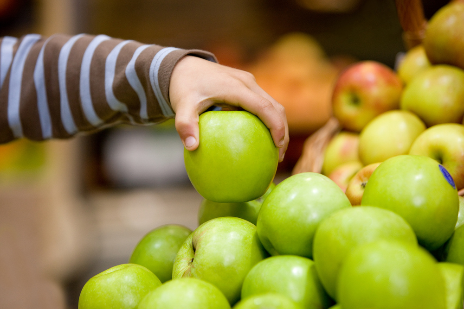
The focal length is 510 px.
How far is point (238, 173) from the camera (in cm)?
46.6
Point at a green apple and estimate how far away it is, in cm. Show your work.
Pixel: (353, 236)
Endpoints: (314, 260), (397, 214)
Apparent size = √((397 - 314)² + (260 - 214)²) = 95 px
Actual size ≈ 7.0 cm
Depth = focal length × actual size / apparent size = 510 × 7.0 / 95 = 37.6 cm
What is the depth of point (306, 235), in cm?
42.0
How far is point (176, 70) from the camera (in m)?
0.530
